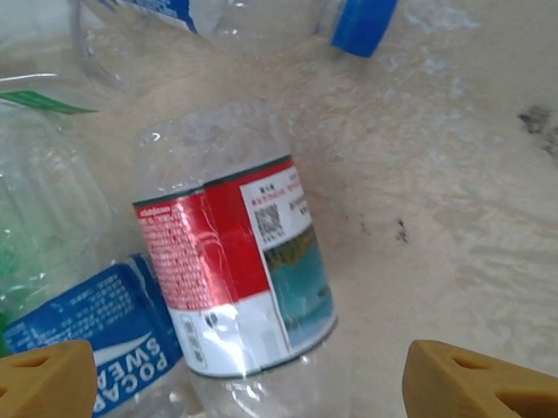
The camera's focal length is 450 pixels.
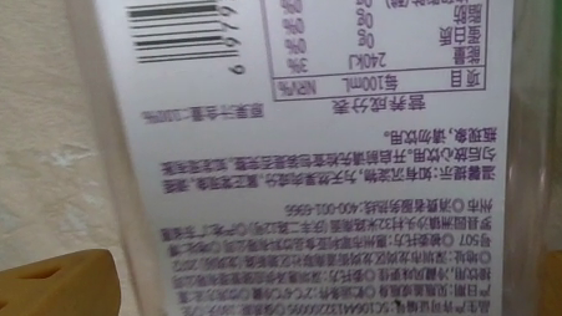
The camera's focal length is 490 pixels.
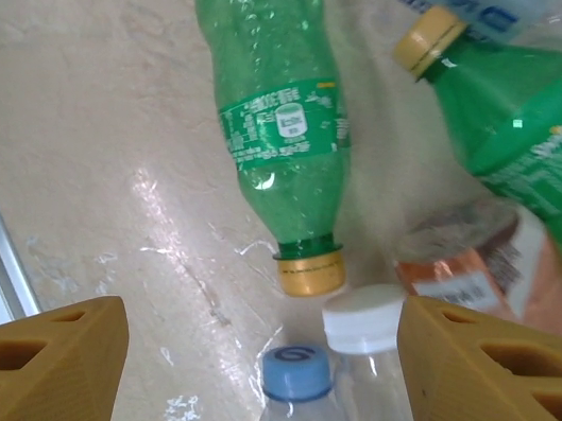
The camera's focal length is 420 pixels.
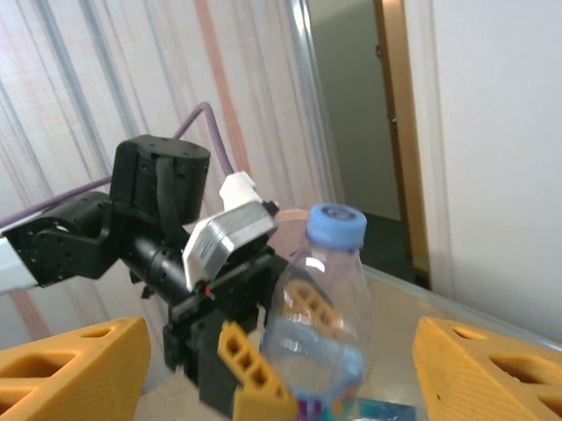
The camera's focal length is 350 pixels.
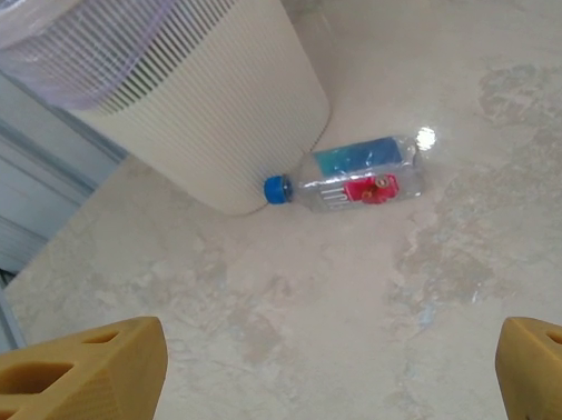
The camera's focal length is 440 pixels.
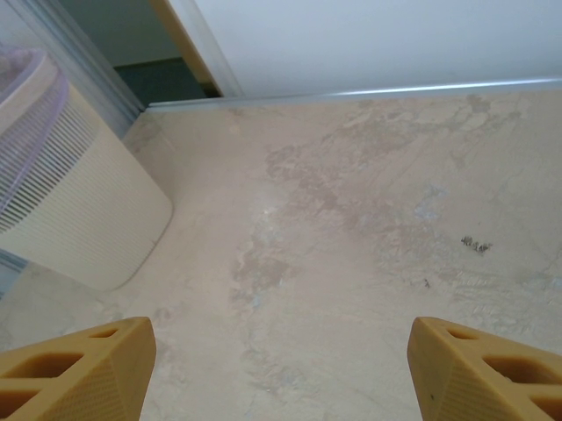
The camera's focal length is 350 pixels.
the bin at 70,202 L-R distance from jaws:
left: 27 cm
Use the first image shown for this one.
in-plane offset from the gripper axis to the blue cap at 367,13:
right: 4 cm; up: 6 cm
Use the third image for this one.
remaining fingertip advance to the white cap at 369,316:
5 cm
